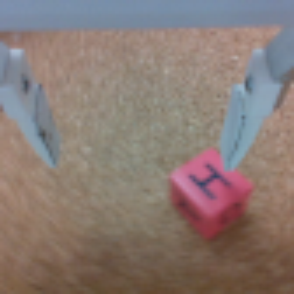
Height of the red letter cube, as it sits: 37 mm
